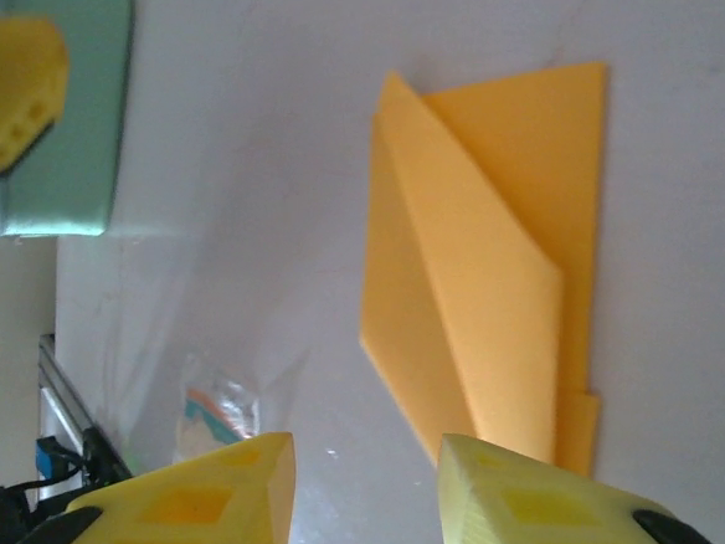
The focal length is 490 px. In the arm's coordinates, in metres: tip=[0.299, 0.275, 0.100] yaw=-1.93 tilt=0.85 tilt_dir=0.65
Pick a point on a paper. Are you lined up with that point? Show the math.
Paper: pixel (487, 282)
Spot straight below the gripper: (547, 380)
Error right in the image ≈ -0.023 m
Error up in the image ≈ 0.030 m
Image right, in the arm's axes = (cos(yaw), sin(yaw)) = (cos(-1.93), sin(-1.93)) = (-0.352, -0.936)
Image up, in the arm's axes = (-sin(yaw), cos(yaw)) = (0.936, -0.352)
Move = error right × image right + error up × image up = -0.023 × (-0.352, -0.936) + 0.030 × (0.936, -0.352) = (0.036, 0.011) m
Target = tip + move = (0.299, 0.275) + (0.036, 0.011) = (0.335, 0.286) m
Distance to move = √(0.036² + 0.011²) = 0.038 m
Lined up (within 0.02 m)? 0.038 ≥ 0.02, so no
